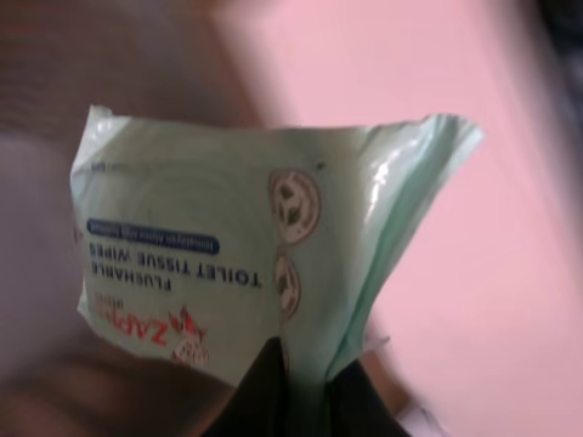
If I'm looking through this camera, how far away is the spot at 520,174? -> 19.8 inches
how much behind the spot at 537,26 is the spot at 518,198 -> 3.1 inches
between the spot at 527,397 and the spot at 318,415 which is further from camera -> The spot at 527,397
